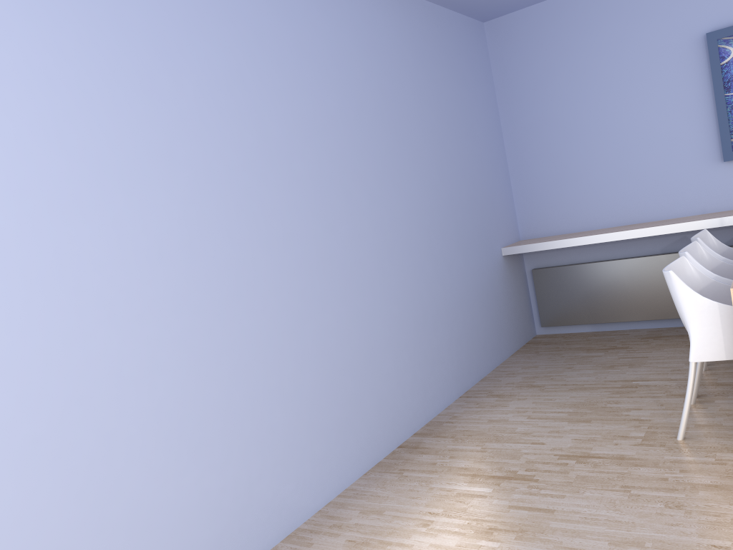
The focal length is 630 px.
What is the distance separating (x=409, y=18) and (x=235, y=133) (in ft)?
6.59

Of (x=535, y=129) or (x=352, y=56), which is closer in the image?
(x=352, y=56)

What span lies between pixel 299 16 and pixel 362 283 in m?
1.41

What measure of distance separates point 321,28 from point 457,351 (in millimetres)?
2211

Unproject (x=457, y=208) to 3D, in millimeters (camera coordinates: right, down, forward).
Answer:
(643, -470, 4504)

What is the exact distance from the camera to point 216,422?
250 cm

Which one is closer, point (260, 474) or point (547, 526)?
point (547, 526)

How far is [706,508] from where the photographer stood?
2.34 meters

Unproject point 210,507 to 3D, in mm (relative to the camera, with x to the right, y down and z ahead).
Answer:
(-596, 889, 2429)

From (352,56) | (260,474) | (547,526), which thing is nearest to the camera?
(547,526)

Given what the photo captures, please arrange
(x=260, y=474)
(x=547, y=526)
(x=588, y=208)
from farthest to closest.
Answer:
(x=588, y=208) → (x=260, y=474) → (x=547, y=526)

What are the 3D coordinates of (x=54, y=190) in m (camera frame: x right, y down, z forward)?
(-1.01, -0.27, 2.05)

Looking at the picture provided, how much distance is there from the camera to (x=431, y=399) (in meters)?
3.91

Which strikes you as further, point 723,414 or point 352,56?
point 352,56

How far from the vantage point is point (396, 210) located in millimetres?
3809

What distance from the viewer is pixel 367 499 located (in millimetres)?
2960

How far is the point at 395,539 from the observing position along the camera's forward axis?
2.55 meters

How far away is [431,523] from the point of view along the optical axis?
262 cm

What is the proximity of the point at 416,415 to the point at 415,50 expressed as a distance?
2378 mm

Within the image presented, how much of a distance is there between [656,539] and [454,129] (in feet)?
10.3

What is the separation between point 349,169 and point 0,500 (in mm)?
2251

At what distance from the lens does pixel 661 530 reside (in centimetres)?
226

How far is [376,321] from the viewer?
138 inches
